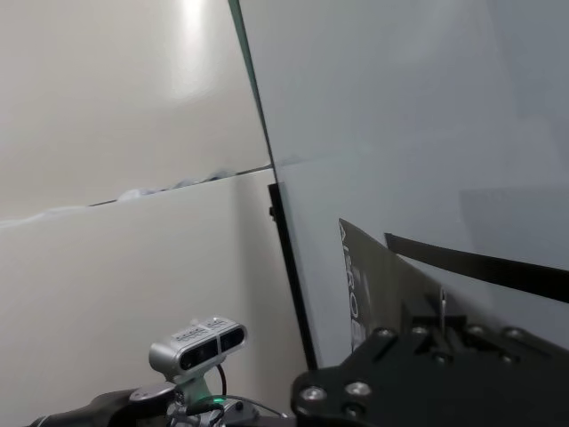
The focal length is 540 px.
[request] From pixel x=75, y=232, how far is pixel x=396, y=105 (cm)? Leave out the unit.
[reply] 92.6
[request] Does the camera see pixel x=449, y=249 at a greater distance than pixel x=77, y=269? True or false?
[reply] false
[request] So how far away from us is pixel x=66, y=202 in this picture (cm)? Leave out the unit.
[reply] 122.1
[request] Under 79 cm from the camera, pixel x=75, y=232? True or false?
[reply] false
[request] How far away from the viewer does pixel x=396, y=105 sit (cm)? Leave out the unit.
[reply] 35.9
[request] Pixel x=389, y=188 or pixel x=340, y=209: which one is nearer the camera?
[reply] pixel x=389, y=188
